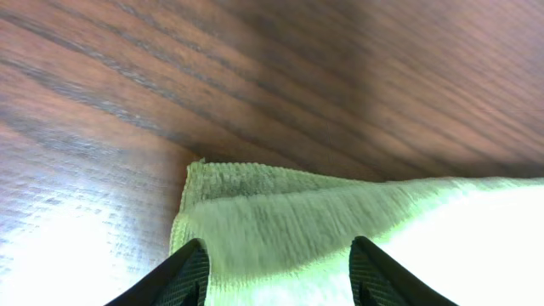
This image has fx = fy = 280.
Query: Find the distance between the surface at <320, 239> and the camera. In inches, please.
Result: 5.2 in.
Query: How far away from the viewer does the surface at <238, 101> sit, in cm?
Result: 12.3 cm.
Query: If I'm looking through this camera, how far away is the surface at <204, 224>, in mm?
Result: 117 mm.
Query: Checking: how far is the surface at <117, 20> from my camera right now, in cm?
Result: 10.6 cm.
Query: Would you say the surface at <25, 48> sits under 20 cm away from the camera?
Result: Yes.
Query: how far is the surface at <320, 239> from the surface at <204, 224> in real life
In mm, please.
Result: 55 mm.
